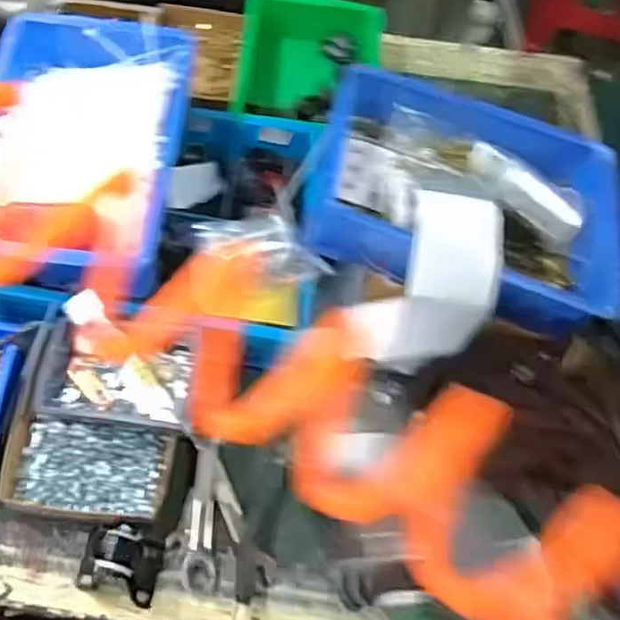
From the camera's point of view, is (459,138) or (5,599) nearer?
(5,599)

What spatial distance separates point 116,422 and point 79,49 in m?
0.415

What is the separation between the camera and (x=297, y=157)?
795 millimetres

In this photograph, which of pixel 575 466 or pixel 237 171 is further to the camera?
pixel 237 171

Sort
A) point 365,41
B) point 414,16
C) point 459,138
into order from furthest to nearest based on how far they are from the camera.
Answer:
point 414,16 > point 365,41 > point 459,138

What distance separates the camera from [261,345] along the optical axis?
682mm

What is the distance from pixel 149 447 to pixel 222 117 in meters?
0.376

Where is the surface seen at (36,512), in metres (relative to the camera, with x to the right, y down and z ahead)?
(-0.241, 0.175, 0.604)

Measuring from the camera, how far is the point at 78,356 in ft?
2.125

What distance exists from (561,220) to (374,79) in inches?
9.54

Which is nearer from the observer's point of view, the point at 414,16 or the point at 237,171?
the point at 237,171

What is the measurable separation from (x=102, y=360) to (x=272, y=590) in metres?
0.252

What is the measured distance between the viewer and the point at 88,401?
0.647 meters

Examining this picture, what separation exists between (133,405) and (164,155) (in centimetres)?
24.1

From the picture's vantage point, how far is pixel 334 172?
2.417 ft

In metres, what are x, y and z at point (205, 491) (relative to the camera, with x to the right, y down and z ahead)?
(-0.100, 0.164, 0.663)

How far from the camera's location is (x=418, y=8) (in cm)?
189.0

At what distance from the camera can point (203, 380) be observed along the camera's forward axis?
2.210 feet

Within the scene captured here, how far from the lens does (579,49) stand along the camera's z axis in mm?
2042

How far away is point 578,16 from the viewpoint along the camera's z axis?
7.347ft

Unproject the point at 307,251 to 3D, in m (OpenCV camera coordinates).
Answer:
(-0.005, -0.060, 0.690)

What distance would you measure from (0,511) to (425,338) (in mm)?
429

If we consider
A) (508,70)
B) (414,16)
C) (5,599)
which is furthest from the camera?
(414,16)
